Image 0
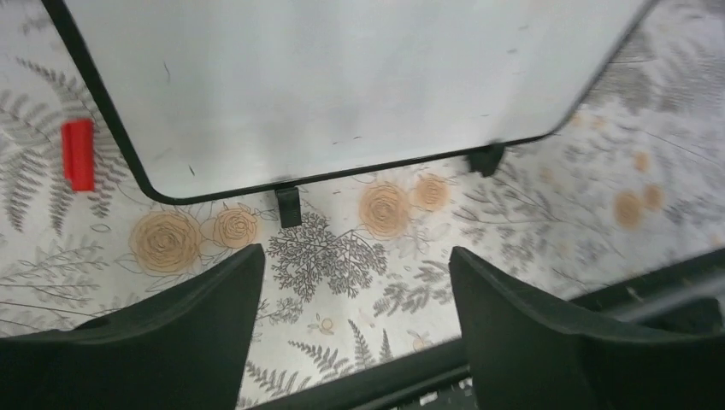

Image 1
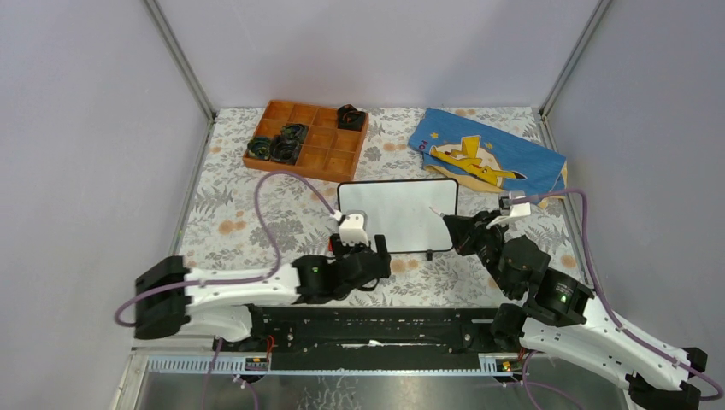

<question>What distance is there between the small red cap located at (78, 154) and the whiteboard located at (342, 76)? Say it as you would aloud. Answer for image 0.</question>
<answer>sixteen centimetres</answer>
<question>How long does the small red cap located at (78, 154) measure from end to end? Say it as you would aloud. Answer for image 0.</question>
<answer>four centimetres</answer>
